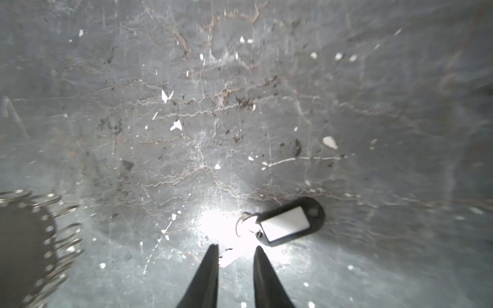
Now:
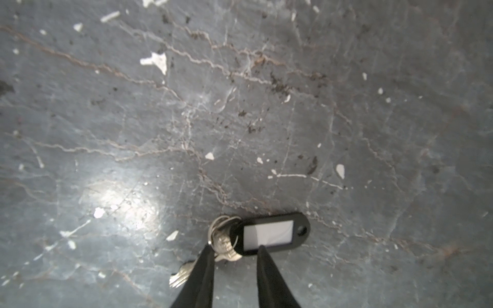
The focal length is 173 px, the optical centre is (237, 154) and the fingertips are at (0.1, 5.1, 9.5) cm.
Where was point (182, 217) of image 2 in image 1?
[214, 212]
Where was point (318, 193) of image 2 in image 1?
[315, 170]
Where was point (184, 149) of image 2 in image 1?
[202, 167]
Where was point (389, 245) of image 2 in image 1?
[459, 209]
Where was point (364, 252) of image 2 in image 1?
[415, 223]
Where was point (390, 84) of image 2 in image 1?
[347, 45]
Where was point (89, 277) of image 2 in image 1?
[178, 258]
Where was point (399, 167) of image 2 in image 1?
[412, 111]
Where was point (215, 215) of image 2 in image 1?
[234, 207]
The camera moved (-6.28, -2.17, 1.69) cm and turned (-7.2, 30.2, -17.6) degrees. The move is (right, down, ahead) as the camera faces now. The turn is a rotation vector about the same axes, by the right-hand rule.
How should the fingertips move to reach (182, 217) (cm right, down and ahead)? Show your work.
Same point in image 1: (214, 212)
Lens distortion: small
Without the rotation = (214, 212) rotated by (7.2, -30.2, 17.6) degrees = (88, 173)
Parallax in x = 88 - 182 = -94 px
Pixels from centre = 88 - 237 = -149 px
Depth = (focal length * move right - pixels from centre * move ahead) / parallax = (173 * (-6.28) - (-149) * 1.69) / (-94) = (-1086.44 - (-251.81)) / (-94) = -834.63 / (-94) = 8.9 cm
Right of the camera ≈ -2.9 cm
Down from the camera ≈ 3.0 cm
Offset = (right, down, depth) - fingertips = (-2.9, 3.0, 8.9) - (0.1, 5.1, 9.5) = (-3.0, -2.1, -0.6) cm
Between the fingers? no
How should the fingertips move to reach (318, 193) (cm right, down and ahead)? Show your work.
Same point in image 1: (315, 170)
Lens distortion: small
Without the rotation = (315, 170) rotated by (7.2, -30.2, 17.6) degrees = (216, 155)
Parallax in x = 216 - 318 = -102 px
Pixels from centre = 216 - 237 = -21 px
Depth = (focal length * move right - pixels from centre * move ahead) / parallax = (173 * (-6.28) - (-21) * 1.69) / (-102) = (-1086.44 - (-35.49)) / (-102) = -1050.95 / (-102) = 10.3 cm
Right of the camera = (x - centre x) * depth / focal length = (318 - 237) * 10.3 / 173 = 4.8 cm
Down from the camera = (y - centre y) * depth / focal length = (193 - 154) * 10.3 / 173 = 2.3 cm
Offset = (right, down, depth) - fingertips = (4.8, 2.3, 10.3) - (0.1, 5.1, 9.5) = (4.7, -2.8, 0.8) cm
Between the fingers? no
